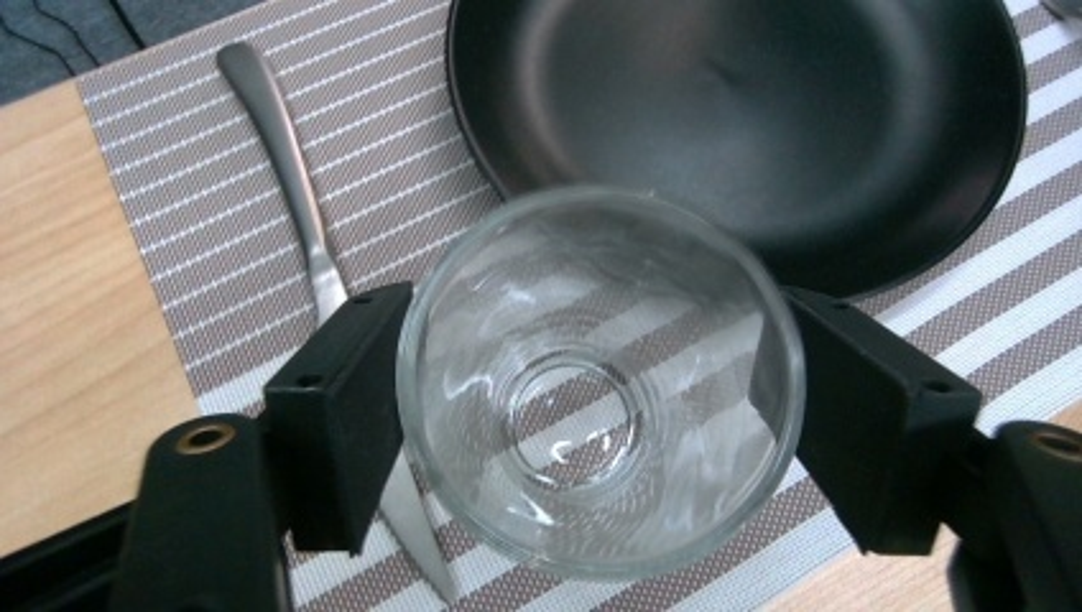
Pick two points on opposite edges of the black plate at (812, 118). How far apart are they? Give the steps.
Physical size: about 18.8 cm
Edge pixels: (473, 147), (1016, 147)
Size in the image = 1016 - 473 = 543 px
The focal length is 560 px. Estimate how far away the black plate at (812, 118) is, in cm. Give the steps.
Distance = focal length * physical size / size in the image = 560 * 18.8 / 543 = 19.4 cm
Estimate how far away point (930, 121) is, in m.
0.206
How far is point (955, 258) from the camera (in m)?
0.205
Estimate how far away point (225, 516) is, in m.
0.057
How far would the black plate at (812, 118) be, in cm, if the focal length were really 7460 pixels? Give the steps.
Distance = focal length * physical size / size in the image = 7460 * 18.8 / 543 = 258.3 cm
